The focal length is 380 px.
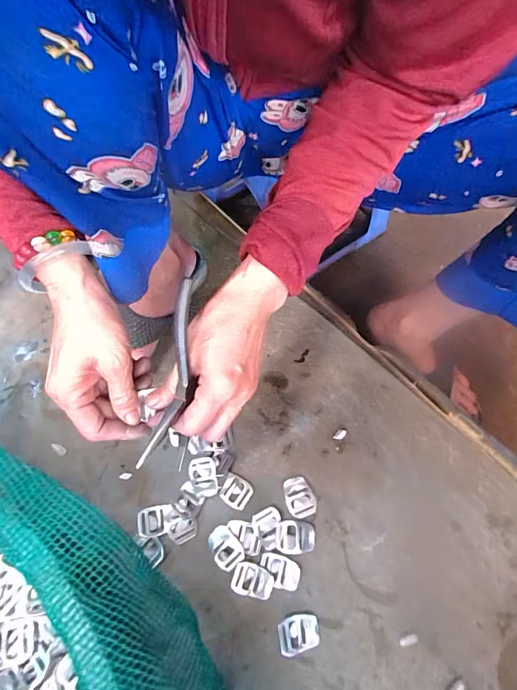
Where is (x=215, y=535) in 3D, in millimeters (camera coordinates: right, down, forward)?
(-44, 195, 388)

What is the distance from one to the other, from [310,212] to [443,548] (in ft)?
1.158

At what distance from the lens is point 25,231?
0.261 metres

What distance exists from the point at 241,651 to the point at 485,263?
447 mm

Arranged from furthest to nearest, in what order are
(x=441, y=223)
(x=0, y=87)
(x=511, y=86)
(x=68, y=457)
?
1. (x=441, y=223)
2. (x=68, y=457)
3. (x=511, y=86)
4. (x=0, y=87)

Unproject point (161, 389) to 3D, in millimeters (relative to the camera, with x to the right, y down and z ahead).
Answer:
(-77, 35, 300)

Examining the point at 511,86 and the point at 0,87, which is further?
the point at 511,86

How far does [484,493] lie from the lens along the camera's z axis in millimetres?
398

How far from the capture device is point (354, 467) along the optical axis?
0.411 metres

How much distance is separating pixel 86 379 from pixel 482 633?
421 millimetres

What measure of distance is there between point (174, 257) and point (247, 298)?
17.2cm

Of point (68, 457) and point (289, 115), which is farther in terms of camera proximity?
point (68, 457)

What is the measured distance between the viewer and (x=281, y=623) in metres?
0.354

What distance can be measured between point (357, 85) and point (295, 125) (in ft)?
0.395

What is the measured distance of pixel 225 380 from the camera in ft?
0.878

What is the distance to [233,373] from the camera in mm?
271

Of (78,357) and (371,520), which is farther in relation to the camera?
(371,520)

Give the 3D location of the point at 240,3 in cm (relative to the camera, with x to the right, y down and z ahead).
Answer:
(-0.9, -17.9, 19.9)

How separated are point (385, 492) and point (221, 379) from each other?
24.8 centimetres

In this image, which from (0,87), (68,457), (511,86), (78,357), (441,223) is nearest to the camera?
(0,87)

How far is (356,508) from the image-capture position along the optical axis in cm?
39.7

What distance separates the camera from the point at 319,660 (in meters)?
0.350

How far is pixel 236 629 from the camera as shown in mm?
356
